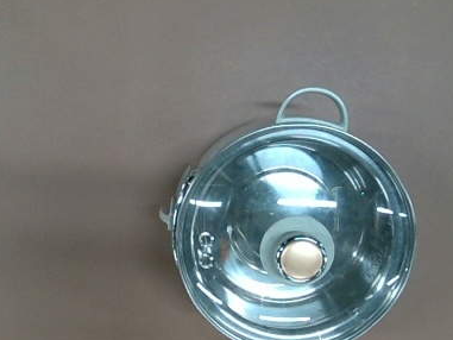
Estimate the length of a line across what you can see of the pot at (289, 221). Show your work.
True span ≈ 24.0 cm
Edges: (194, 301), (392, 169)
Span in pixels = √((392 - 194)² + (301 - 169)²) = 238 px
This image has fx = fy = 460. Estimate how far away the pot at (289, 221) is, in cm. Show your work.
Distance from the camera = focal length × true span / span in pixels = 460 × 24.0 / 238 = 46.4 cm
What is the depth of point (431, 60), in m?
0.552
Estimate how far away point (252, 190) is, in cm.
53.8
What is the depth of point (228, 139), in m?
0.473
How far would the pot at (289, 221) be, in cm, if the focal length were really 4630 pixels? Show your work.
Distance from the camera = focal length × true span / span in pixels = 4630 × 24.0 / 238 = 466.9 cm
